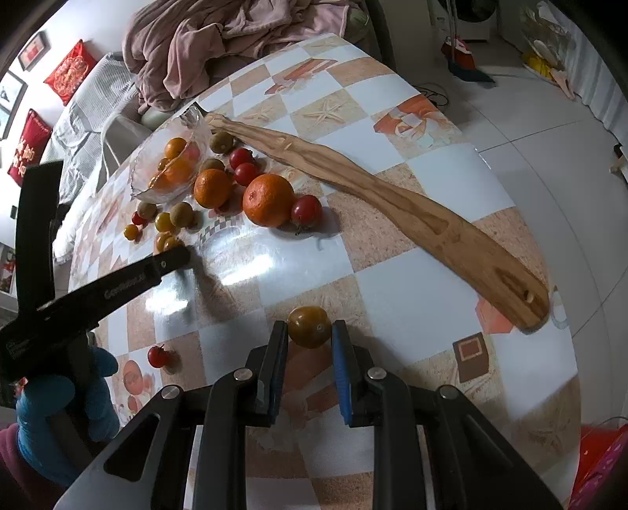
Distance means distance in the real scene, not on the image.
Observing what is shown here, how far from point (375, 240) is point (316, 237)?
0.041 m

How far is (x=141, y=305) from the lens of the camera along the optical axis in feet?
0.726

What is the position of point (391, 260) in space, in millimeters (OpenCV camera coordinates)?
(51, -4, 142)

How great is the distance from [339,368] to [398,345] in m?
0.057

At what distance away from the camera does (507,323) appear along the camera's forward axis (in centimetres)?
10.2

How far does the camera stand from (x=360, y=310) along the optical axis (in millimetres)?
141

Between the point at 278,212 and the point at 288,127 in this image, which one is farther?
the point at 288,127

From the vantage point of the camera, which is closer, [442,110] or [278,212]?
[278,212]

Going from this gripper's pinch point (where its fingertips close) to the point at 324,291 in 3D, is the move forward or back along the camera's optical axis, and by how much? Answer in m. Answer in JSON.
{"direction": "forward", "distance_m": 0.023}

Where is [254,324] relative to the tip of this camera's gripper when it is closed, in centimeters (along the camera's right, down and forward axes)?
(-3.9, 0.3, 3.4)

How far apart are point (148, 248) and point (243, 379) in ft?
0.819

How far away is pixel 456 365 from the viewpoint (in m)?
0.109

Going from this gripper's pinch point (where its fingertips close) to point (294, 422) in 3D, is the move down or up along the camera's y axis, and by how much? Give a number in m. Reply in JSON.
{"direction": "down", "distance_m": 0.063}

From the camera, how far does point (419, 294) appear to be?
130 mm

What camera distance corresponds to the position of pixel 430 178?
0.473 ft

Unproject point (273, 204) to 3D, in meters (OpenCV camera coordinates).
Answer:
(-0.023, -0.041, 0.154)

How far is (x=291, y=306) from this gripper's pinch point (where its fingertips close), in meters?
0.032

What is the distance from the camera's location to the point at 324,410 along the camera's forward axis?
0.129 metres

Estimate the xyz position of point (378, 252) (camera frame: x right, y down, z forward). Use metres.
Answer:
(0.044, -0.009, 0.146)

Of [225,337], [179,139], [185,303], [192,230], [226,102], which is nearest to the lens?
[225,337]

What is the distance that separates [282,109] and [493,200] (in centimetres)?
23.1

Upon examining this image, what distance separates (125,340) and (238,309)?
0.185 meters

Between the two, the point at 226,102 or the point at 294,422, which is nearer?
the point at 294,422

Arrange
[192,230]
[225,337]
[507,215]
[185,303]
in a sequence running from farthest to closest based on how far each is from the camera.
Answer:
[192,230], [185,303], [225,337], [507,215]

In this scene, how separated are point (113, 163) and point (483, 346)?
4.096 feet

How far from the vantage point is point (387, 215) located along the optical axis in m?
0.141

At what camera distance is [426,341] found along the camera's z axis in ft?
0.395
